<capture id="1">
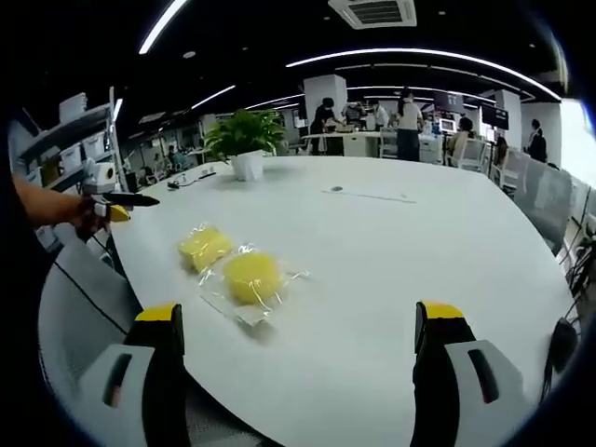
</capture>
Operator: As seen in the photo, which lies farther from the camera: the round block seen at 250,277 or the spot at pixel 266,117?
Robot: spot at pixel 266,117
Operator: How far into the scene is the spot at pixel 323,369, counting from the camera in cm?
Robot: 15.5
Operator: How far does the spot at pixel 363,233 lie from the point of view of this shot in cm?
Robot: 37.1
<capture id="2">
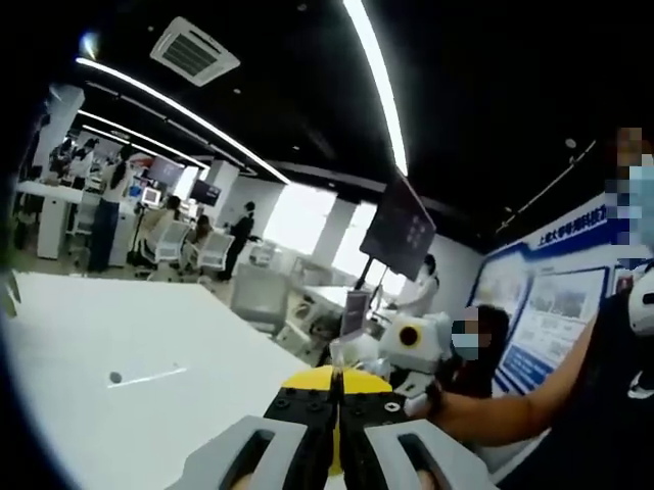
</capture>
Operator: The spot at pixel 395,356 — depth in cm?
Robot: 22.9
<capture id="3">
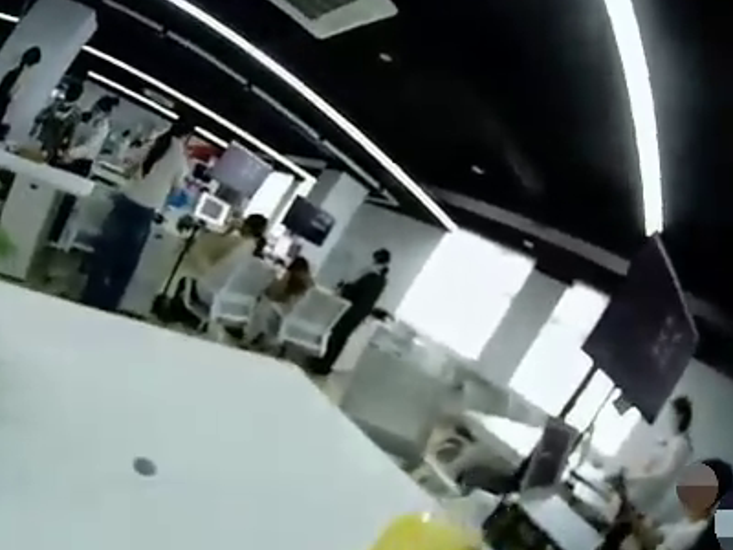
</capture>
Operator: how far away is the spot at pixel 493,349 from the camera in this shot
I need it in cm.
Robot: 454.5
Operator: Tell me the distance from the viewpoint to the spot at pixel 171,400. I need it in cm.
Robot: 67.4
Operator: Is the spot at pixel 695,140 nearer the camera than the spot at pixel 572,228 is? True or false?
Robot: true
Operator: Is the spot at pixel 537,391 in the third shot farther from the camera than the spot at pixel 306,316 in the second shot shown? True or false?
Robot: true
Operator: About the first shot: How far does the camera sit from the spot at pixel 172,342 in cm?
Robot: 6.2
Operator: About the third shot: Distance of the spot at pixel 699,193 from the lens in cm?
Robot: 182.3
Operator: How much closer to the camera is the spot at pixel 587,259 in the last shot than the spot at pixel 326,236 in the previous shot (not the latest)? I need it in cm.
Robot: 117.8
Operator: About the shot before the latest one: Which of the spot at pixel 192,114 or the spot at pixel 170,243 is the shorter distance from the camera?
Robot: spot at pixel 170,243
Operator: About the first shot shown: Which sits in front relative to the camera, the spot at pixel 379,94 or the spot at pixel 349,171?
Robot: spot at pixel 349,171
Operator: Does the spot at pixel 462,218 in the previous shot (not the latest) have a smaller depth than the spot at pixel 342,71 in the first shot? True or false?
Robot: true
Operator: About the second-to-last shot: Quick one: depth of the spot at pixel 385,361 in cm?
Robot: 23.4
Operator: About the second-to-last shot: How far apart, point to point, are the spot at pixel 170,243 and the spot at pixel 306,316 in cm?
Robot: 182.8
